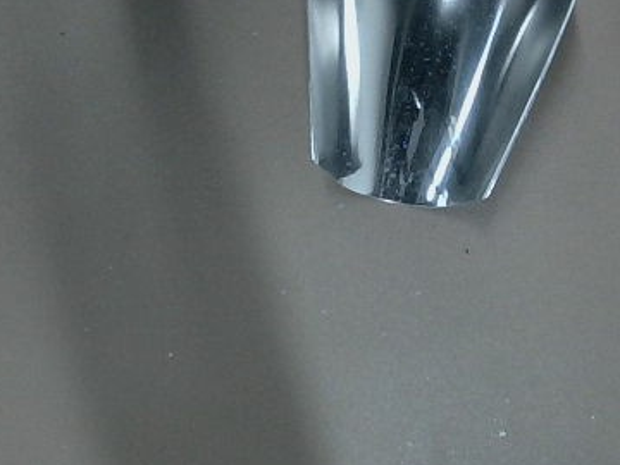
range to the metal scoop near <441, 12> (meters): 0.279
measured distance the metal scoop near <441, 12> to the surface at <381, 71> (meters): 0.031
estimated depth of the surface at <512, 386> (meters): 0.331
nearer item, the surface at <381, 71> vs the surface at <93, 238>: surface at <381, 71>
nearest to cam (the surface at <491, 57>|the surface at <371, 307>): surface at <491, 57>
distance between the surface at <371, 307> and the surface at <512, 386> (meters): 0.068
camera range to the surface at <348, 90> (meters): 0.298
